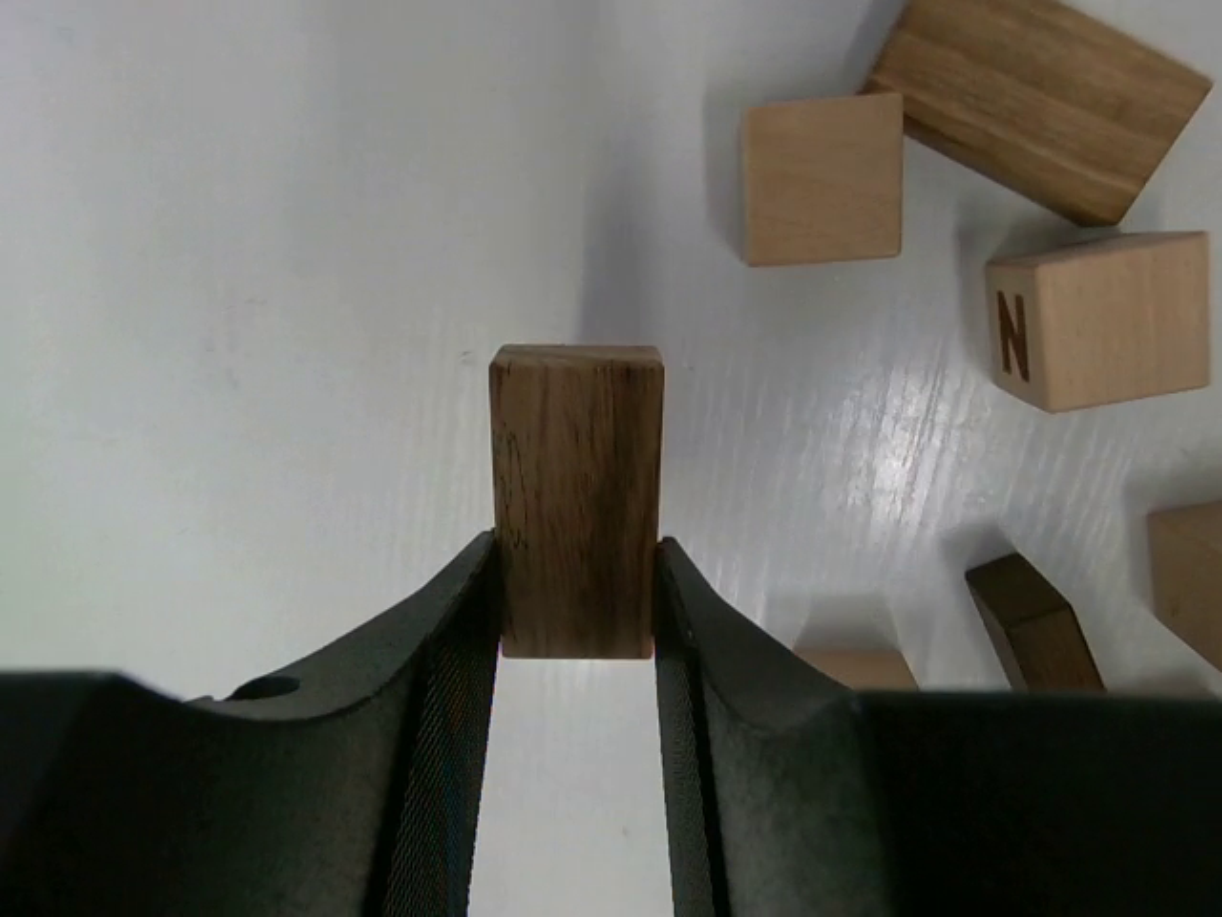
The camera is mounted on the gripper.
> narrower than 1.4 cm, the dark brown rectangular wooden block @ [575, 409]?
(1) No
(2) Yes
(1) No
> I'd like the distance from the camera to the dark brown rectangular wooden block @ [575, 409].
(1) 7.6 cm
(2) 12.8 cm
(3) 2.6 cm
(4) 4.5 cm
(2) 12.8 cm
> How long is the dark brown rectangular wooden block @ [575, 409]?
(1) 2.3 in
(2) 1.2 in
(1) 2.3 in
